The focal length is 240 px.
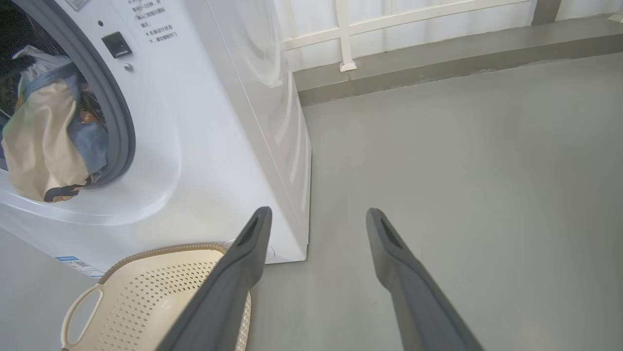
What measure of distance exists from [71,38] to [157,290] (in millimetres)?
480

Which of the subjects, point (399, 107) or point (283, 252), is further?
point (399, 107)

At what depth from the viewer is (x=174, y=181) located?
342 mm

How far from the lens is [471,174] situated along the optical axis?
553mm

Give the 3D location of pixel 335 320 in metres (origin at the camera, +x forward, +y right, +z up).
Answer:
(0.405, 0.044, -0.250)

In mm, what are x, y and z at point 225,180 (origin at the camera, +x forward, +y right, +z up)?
(333, -118, -9)

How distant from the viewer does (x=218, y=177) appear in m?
0.331

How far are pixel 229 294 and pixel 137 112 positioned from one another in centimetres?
31.1

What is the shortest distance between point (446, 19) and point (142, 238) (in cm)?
126.4

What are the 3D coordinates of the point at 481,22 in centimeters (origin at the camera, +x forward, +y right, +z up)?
(95.7, 71.4, 62.9)

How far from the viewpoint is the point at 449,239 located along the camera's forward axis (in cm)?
45.9

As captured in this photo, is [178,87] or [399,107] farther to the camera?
[399,107]

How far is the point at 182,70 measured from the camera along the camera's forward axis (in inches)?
9.20

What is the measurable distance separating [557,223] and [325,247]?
44.1cm

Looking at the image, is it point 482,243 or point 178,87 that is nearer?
point 178,87

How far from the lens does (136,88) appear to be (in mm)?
264

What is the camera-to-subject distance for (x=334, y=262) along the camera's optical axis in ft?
1.583

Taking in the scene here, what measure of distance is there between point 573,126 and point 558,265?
43.0 cm

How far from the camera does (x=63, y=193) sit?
32.1 centimetres

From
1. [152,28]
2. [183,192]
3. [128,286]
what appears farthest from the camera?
[128,286]

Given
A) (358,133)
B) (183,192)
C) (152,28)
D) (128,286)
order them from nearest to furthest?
(152,28) < (183,192) < (128,286) < (358,133)

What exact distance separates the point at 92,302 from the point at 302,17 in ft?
3.458

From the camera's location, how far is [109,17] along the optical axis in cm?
21.7
